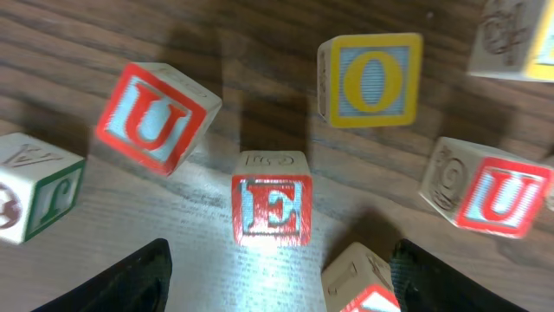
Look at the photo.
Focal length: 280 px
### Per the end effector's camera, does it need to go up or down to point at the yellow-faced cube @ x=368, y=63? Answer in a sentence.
I'd say up.

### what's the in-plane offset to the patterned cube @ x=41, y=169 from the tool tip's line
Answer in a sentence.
That's 0.093 metres to the left and 0.019 metres up.

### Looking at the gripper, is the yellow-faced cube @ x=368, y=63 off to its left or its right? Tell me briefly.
Right, that's it.

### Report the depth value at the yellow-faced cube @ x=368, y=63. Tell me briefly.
Close to 0.091 metres.

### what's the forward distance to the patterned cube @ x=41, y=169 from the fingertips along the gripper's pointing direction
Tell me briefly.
Roughly 0.025 metres.

